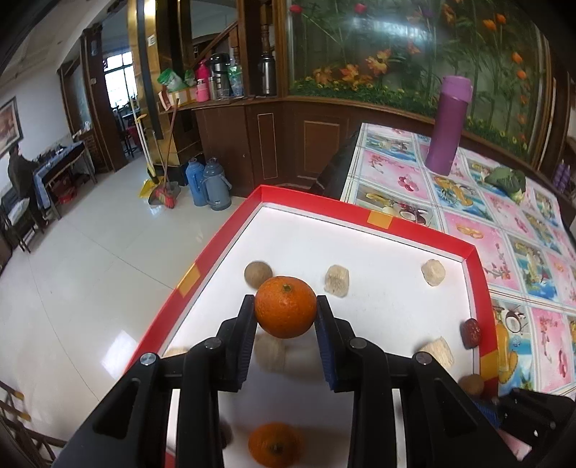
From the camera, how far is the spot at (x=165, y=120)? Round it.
About 5 feet.
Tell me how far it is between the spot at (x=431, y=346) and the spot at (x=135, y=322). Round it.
About 4 feet.
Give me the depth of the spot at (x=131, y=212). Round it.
About 5 feet.
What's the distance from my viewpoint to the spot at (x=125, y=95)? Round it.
About 9 feet.
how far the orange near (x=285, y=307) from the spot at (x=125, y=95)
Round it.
About 17 feet.
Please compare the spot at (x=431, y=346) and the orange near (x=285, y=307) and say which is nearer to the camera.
The orange near (x=285, y=307).
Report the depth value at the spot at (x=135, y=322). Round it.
About 3 feet.
